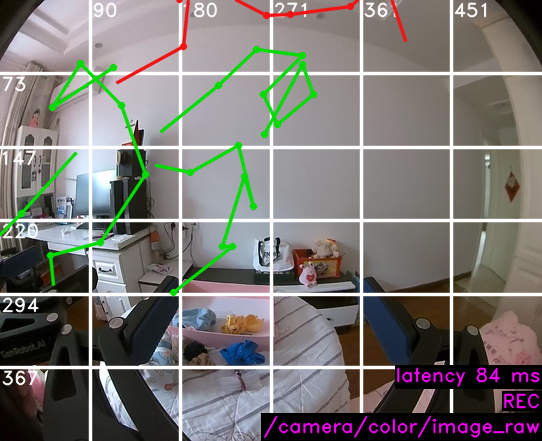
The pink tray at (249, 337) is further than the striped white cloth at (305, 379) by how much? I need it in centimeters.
8.6 cm.
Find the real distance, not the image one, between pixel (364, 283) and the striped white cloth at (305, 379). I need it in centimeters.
36.7 cm.
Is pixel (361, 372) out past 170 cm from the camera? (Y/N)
N.
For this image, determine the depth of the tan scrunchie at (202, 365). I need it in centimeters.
33.5 cm.
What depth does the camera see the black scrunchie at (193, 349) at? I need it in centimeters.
36.4 cm.
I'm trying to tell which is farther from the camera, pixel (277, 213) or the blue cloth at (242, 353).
Pixel (277, 213).
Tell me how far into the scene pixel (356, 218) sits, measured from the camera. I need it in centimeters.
170.2 cm.
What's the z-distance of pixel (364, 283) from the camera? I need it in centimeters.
9.9 cm.
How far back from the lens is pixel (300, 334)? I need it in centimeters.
48.1 cm.
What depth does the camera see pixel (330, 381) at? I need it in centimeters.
31.7 cm.
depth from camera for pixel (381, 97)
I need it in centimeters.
151.3 cm.
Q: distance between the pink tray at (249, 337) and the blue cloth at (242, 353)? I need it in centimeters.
5.4 cm.
